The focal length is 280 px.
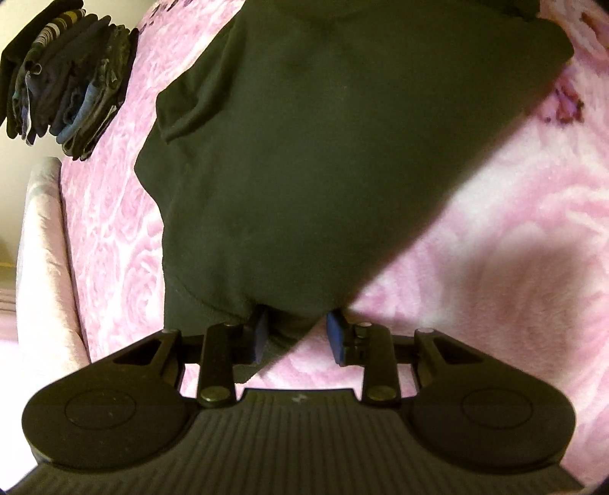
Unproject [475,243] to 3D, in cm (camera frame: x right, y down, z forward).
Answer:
(8.4, -0.5, 12.4)

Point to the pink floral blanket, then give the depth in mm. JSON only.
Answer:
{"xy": [494, 235], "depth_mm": 119}

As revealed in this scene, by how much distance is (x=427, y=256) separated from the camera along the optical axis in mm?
137

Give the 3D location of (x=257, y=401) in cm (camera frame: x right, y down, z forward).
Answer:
(-1.2, 3.5, 5.9)

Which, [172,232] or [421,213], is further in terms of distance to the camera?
[172,232]

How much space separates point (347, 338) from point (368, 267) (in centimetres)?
5.5

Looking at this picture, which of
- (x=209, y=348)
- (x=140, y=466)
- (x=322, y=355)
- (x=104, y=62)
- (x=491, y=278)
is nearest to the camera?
(x=140, y=466)

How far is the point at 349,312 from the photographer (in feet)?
0.500

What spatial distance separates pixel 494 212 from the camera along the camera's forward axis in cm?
11.9

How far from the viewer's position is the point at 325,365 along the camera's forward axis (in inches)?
6.36

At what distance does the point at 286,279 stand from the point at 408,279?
0.213 ft

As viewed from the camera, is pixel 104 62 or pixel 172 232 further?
pixel 104 62

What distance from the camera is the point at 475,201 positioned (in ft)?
0.409

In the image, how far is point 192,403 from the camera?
0.186 feet

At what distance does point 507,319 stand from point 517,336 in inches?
0.40

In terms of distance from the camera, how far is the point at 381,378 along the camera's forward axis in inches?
2.67

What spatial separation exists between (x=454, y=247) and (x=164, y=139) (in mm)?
228

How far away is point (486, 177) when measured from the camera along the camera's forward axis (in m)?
0.122
